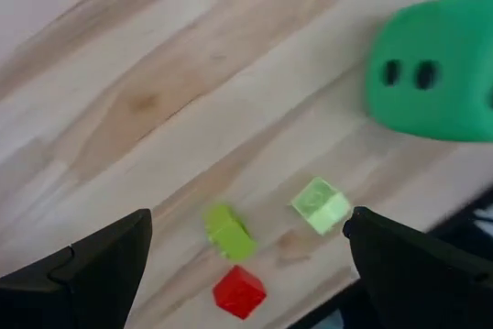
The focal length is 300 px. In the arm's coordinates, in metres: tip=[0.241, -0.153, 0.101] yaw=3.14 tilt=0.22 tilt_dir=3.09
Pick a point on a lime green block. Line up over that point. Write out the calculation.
Lime green block: pixel (322, 205)
Where the gripper would land: (201, 141)
Offset right in the picture ≈ 0.083 m
Offset up in the picture ≈ -0.046 m
Picture right, in the arm's axes = (cos(yaw), sin(yaw)) = (cos(3.14), sin(3.14)) = (-1.000, 0.002)
Picture up, in the arm's axes = (-sin(yaw), cos(yaw)) = (-0.002, -1.000)
Move = offset right × picture right + offset up × picture up = 0.083 × (-1.000, 0.002) + (-0.046) × (-0.002, -1.000) = (-0.083, 0.046) m
New position = tip + move = (0.241, -0.153) + (-0.083, 0.046) = (0.158, -0.107) m
Length of the move = √((-0.083)² + 0.046²) = 0.095 m
Already lined up (within 0.02 m)? 0.095 ≥ 0.02, so no
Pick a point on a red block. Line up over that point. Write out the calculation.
Red block: pixel (240, 291)
Where the gripper would land: (201, 141)
Offset right in the picture ≈ 0.024 m
Offset up in the picture ≈ -0.120 m
Picture right, in the arm's axes = (cos(yaw), sin(yaw)) = (cos(3.14), sin(3.14)) = (-1.000, 0.002)
Picture up, in the arm's axes = (-sin(yaw), cos(yaw)) = (-0.002, -1.000)
Move = offset right × picture right + offset up × picture up = 0.024 × (-1.000, 0.002) + (-0.120) × (-0.002, -1.000) = (-0.024, 0.120) m
New position = tip + move = (0.241, -0.153) + (-0.024, 0.120) = (0.217, -0.033) m
Length of the move = √((-0.024)² + 0.120²) = 0.122 m
Already lined up (within 0.02 m)? 0.122 ≥ 0.02, so no
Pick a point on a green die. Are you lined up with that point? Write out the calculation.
Green die: pixel (440, 74)
Where the gripper would land: (201, 141)
Offset right in the picture ≈ 0.123 m
Offset up in the picture ≈ 0.047 m
Picture right, in the arm's axes = (cos(yaw), sin(yaw)) = (cos(3.14), sin(3.14)) = (-1.000, 0.002)
Picture up, in the arm's axes = (-sin(yaw), cos(yaw)) = (-0.002, -1.000)
Move = offset right × picture right + offset up × picture up = 0.123 × (-1.000, 0.002) + 0.047 × (-0.002, -1.000) = (-0.123, -0.047) m
New position = tip + move = (0.241, -0.153) + (-0.123, -0.047) = (0.118, -0.200) m
Length of the move = √((-0.123)² + (-0.047)²) = 0.132 m
Lined up (within 0.02 m)? 0.132 ≥ 0.02, so no
